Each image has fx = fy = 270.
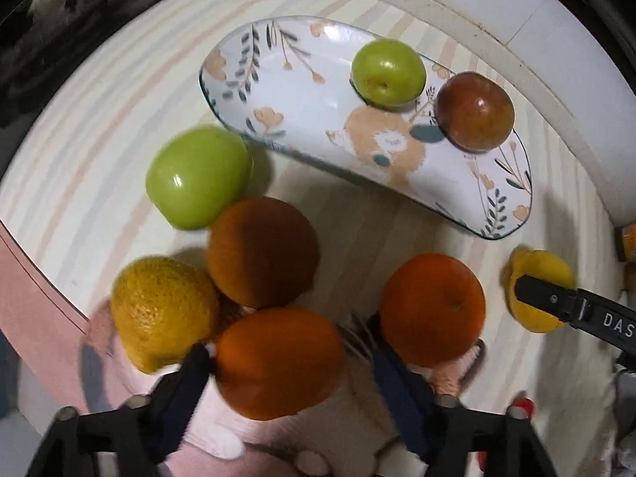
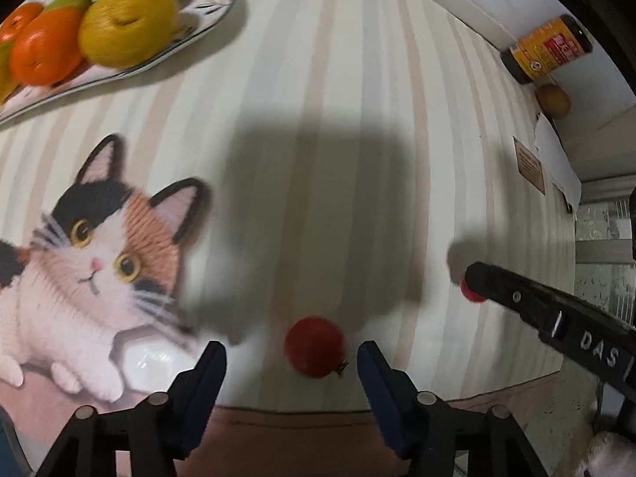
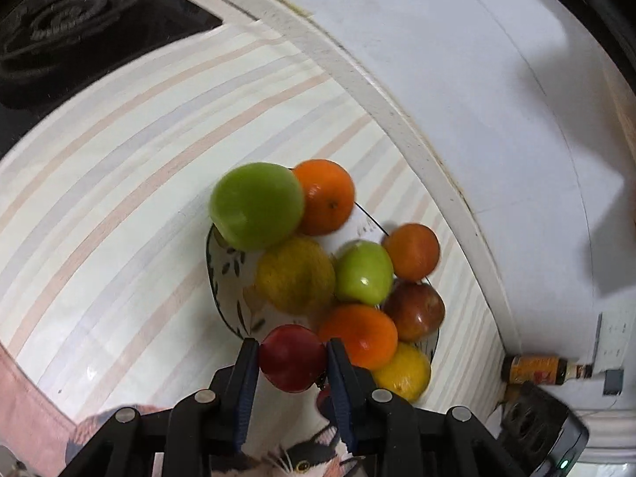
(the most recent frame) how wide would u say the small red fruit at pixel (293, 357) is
29 mm
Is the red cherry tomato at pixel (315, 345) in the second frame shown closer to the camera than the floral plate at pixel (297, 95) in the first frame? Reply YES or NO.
YES
